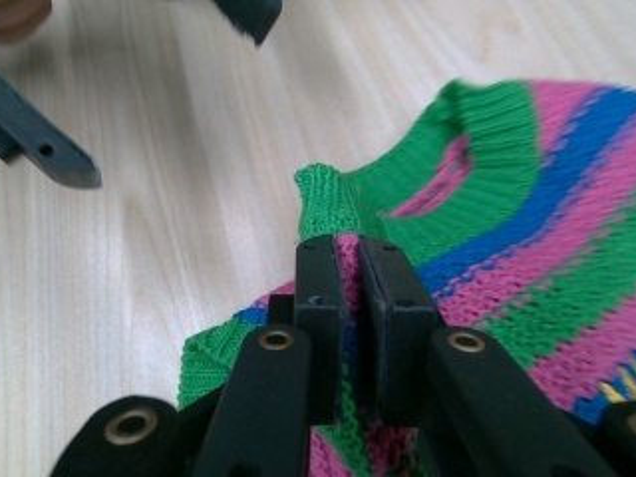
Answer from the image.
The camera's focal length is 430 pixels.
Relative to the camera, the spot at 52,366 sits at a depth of 159 mm.
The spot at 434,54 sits 201 mm from the camera.
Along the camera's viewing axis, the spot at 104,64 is 221 mm out.
